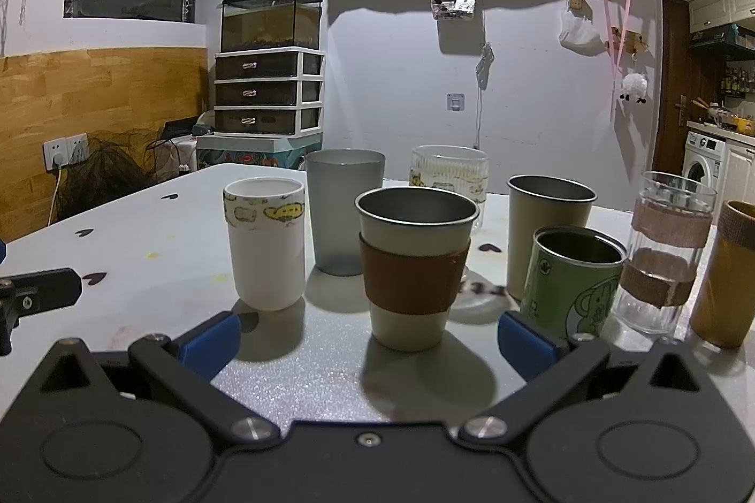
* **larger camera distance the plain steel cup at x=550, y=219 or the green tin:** the plain steel cup
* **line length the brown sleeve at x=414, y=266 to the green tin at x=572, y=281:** 108 millimeters
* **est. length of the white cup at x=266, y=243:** 113 millimeters
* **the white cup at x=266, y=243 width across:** 61 millimeters
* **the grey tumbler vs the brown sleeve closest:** the brown sleeve
